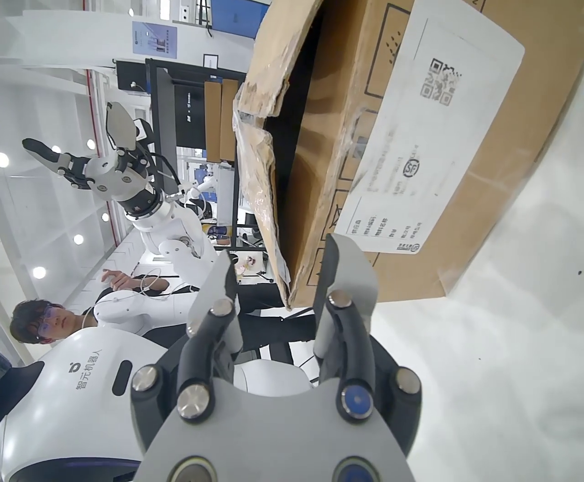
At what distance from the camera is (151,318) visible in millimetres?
591

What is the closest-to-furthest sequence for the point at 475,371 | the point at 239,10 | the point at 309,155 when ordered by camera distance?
the point at 309,155 < the point at 475,371 < the point at 239,10

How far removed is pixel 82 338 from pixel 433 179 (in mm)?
615

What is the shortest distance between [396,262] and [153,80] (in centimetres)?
100.7

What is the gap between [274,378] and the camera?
505 millimetres

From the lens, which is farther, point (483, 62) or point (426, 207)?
point (426, 207)

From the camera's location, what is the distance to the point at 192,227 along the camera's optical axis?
1.396 feet

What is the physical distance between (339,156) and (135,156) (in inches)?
11.71

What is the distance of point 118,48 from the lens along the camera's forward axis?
110.57 inches

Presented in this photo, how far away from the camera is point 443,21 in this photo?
0.083m

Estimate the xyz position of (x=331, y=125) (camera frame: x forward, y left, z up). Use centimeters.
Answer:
(11.0, -2.2, 5.6)

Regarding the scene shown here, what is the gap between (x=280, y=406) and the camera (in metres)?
0.056

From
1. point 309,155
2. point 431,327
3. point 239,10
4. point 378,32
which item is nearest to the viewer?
point 378,32

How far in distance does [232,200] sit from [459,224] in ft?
3.276

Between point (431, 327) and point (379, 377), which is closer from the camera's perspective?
point (379, 377)

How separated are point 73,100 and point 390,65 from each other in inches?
218.18

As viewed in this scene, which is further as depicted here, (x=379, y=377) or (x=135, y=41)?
(x=135, y=41)

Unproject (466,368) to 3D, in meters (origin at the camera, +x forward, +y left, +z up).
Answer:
(0.191, -0.163, -0.118)

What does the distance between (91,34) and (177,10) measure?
1236 mm

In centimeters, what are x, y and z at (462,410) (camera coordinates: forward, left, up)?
(19.2, -16.3, -15.9)

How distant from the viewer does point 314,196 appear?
129 millimetres

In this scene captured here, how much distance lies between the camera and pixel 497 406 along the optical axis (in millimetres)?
164

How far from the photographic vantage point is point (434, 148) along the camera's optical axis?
0.116m
